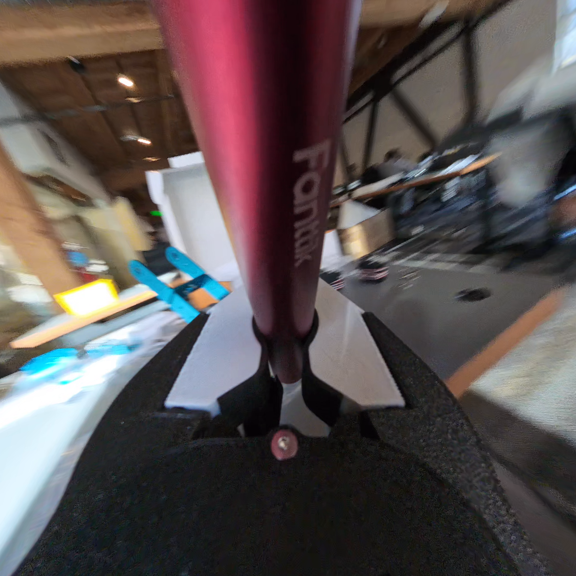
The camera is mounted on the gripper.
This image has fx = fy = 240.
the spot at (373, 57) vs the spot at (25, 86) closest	The spot at (25, 86)
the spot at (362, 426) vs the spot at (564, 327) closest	The spot at (362, 426)
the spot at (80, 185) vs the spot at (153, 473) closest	The spot at (153, 473)
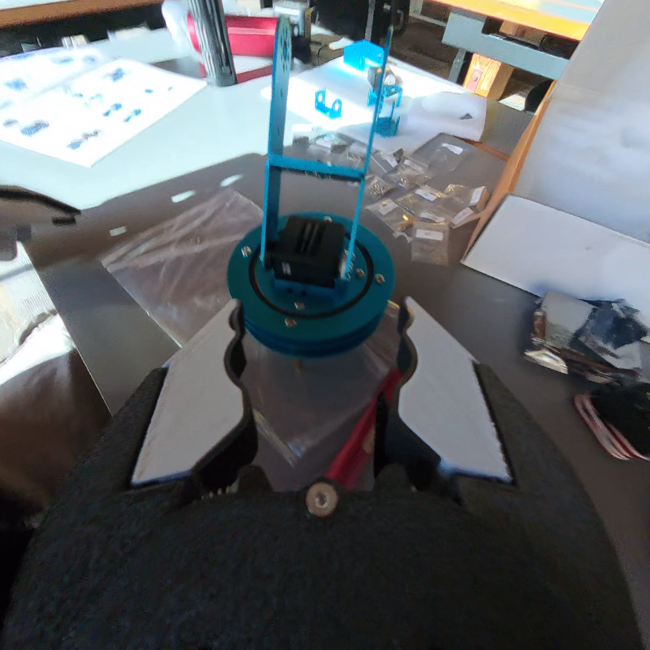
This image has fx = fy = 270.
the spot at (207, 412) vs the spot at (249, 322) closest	The spot at (207, 412)
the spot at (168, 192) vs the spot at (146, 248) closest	The spot at (146, 248)
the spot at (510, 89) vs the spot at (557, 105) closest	The spot at (557, 105)
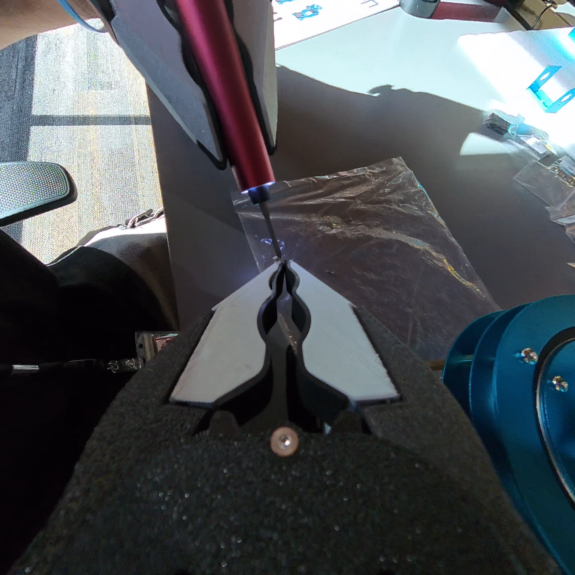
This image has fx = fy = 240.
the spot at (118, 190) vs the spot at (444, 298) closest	The spot at (444, 298)
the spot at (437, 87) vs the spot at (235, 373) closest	The spot at (235, 373)
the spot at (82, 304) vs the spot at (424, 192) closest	The spot at (424, 192)
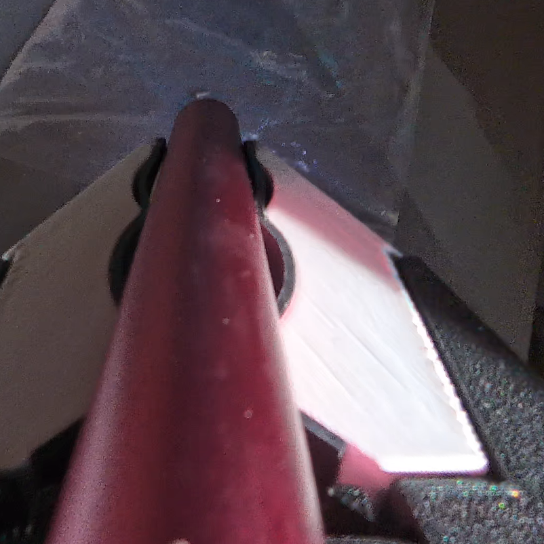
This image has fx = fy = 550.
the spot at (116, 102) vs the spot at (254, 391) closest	The spot at (254, 391)
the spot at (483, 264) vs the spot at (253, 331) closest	The spot at (253, 331)
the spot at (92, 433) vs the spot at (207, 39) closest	The spot at (92, 433)
